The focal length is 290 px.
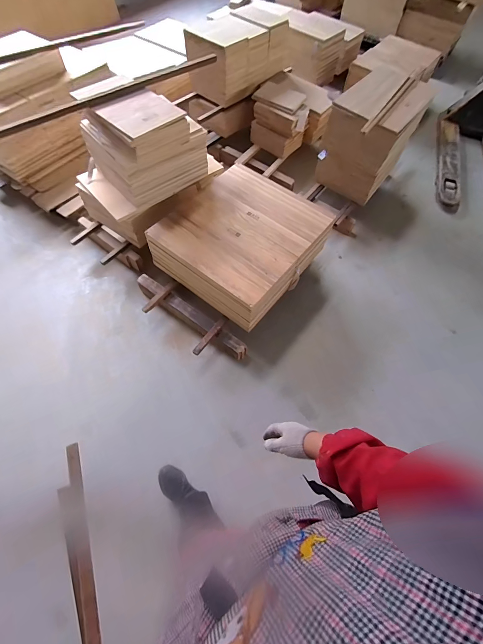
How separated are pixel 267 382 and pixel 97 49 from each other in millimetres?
2525

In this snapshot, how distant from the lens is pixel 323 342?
5.028ft

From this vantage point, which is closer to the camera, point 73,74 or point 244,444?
point 244,444

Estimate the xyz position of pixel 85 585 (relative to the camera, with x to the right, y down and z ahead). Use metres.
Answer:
(-0.267, 0.451, 0.499)

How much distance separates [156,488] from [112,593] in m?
0.34

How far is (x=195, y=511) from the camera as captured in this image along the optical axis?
106.5 centimetres

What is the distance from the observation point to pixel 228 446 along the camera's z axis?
1369 millimetres

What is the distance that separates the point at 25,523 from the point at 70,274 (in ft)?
3.97

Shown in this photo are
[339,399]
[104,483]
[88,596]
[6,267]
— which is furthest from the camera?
[6,267]

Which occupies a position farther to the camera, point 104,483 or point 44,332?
point 44,332

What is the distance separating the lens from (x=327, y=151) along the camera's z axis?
5.839ft

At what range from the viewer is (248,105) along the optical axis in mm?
1956

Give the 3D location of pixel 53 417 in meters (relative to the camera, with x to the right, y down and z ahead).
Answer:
(-0.839, 0.426, 1.300)

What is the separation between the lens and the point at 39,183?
183.0 centimetres

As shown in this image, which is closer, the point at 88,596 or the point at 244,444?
the point at 88,596

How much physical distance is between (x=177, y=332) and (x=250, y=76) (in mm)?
1826

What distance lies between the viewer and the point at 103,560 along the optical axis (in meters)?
1.09

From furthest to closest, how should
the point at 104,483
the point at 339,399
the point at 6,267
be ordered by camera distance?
the point at 6,267
the point at 339,399
the point at 104,483

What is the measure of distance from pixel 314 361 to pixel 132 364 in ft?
3.03

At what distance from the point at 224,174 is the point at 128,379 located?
1171mm

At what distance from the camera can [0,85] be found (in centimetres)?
157.7

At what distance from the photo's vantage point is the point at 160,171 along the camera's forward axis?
1.34 metres

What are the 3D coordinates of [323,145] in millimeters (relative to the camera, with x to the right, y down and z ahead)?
(504, -1085, 1790)
